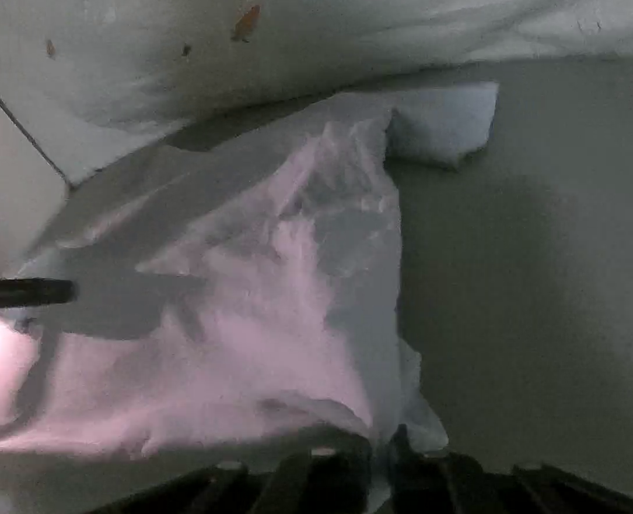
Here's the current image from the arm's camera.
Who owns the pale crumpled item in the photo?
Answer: Can't tell from the photo.
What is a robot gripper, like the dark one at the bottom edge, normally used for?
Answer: It is normally used for grasping and holding objects.
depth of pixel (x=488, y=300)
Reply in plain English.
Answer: Approximately 27.9 cm.
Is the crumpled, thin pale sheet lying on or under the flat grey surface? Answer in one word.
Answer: On
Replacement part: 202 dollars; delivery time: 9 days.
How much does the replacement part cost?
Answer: The replacement part costs 202 dollars.
